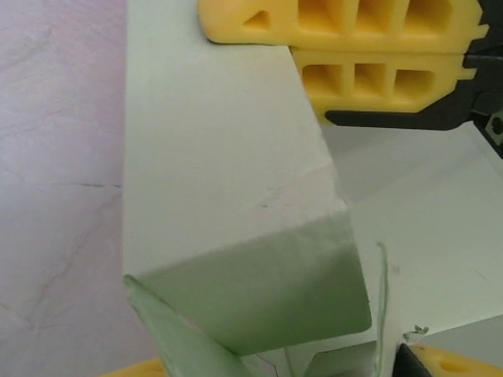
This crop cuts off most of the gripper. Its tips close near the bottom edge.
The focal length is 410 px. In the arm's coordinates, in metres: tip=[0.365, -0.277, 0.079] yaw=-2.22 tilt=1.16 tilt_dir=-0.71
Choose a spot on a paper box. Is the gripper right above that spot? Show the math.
Paper box: pixel (231, 170)
Going straight down, the gripper lands at: (311, 367)
Gap right in the picture ≈ -0.020 m
Gap up in the picture ≈ 0.020 m
Picture right, in the arm's axes = (cos(yaw), sin(yaw)) = (cos(-2.22), sin(-2.22)) = (-0.605, -0.797)
Picture up, in the arm's axes = (-sin(yaw), cos(yaw)) = (0.797, -0.605)
Move = gap right · picture right + gap up · picture up = -0.020 · (-0.605, -0.797) + 0.020 · (0.797, -0.605) = (0.028, 0.004) m
Goal = tip + move = (0.365, -0.277) + (0.028, 0.004) = (0.393, -0.273) m
Length of the move = √(0.028² + 0.004²) = 0.028 m
Lined up (within 0.02 m)? 0.028 ≥ 0.02, so no
